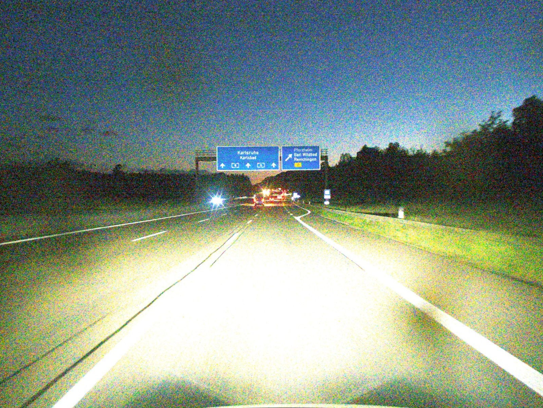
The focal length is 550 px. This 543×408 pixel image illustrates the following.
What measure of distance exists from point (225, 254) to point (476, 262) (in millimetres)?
6629

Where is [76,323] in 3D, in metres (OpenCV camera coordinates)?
(-2.32, 1.36, 6.59)

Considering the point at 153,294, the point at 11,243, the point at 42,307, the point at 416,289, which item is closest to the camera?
the point at 42,307

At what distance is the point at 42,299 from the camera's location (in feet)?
26.7

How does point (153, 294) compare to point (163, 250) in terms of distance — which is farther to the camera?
point (163, 250)

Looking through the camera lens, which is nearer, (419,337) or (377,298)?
(419,337)

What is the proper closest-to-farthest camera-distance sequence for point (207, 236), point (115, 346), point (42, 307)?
point (115, 346) < point (42, 307) < point (207, 236)

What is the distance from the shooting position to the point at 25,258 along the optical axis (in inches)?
530

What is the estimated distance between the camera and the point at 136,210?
134ft

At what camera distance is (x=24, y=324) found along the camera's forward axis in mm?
6572

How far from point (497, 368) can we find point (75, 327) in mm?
4581

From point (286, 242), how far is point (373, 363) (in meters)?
14.0

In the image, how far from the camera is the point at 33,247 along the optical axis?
16.3m

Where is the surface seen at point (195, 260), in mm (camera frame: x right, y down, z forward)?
(-1856, 1314, 13397)

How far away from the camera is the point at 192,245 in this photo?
17.5 m

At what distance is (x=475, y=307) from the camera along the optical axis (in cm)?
785

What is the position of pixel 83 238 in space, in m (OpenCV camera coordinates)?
(-7.00, 1.21, 20.57)

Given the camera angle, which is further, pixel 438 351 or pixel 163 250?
pixel 163 250

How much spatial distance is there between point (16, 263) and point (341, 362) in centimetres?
972

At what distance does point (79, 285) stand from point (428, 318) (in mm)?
5820

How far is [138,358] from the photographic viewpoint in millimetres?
5208

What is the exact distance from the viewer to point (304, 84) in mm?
79352

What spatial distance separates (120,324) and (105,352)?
4.04 feet
